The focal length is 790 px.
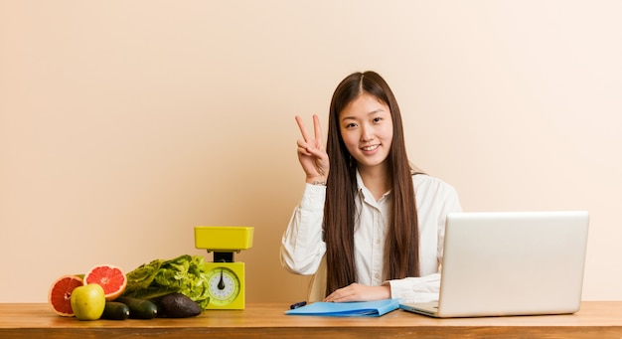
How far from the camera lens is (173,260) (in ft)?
7.33

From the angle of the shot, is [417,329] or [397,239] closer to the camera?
[417,329]

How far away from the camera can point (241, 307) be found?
7.82 feet

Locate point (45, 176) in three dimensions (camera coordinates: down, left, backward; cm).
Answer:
(3, 119, -356)

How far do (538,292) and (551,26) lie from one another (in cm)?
183

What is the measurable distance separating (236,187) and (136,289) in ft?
4.45

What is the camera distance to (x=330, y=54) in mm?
3566

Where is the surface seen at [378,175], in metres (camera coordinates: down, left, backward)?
(0.02, -0.27, -3.15)

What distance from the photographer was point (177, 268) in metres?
2.22

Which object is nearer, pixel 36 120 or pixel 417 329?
pixel 417 329

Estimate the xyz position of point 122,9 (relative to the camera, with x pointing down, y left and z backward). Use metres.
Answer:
(-0.72, 0.84, -3.55)

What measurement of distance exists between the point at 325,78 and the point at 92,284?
5.66 ft

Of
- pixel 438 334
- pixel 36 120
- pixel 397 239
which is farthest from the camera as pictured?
pixel 36 120

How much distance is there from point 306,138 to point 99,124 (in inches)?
43.8

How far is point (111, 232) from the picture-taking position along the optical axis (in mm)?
3572

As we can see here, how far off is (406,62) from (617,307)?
155 cm

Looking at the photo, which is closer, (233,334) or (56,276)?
(233,334)

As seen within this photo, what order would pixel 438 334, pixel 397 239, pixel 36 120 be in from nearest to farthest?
pixel 438 334
pixel 397 239
pixel 36 120

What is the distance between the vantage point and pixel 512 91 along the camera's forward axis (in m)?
3.59

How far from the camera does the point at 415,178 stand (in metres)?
3.13

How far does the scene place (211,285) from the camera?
2398mm

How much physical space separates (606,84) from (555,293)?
5.76 feet

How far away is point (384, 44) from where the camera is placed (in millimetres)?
3578
